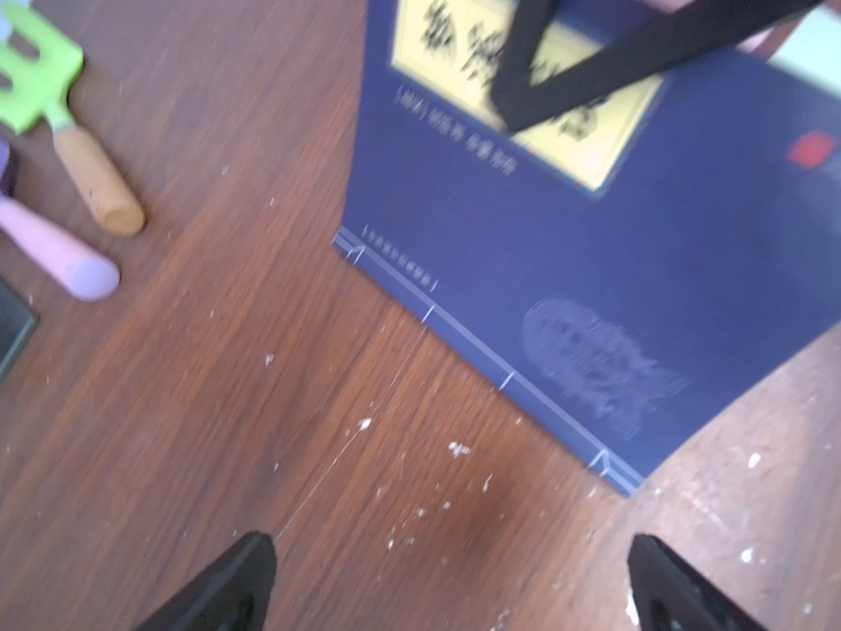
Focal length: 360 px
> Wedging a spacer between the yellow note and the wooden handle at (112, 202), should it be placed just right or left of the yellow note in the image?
Left
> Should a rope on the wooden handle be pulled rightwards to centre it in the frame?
Yes
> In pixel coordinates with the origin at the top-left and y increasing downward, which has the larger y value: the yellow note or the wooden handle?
The wooden handle
